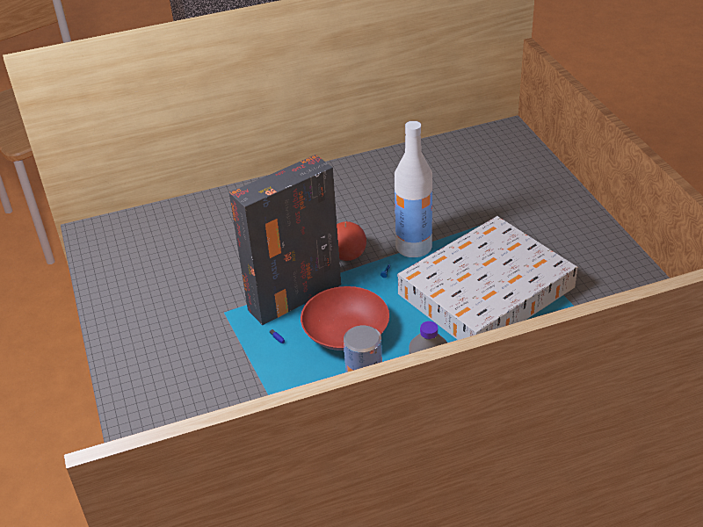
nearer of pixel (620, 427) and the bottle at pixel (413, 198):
pixel (620, 427)
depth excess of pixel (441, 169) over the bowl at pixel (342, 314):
0.4 metres
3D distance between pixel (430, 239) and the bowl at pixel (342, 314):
0.3 metres
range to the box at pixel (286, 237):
1.8 metres
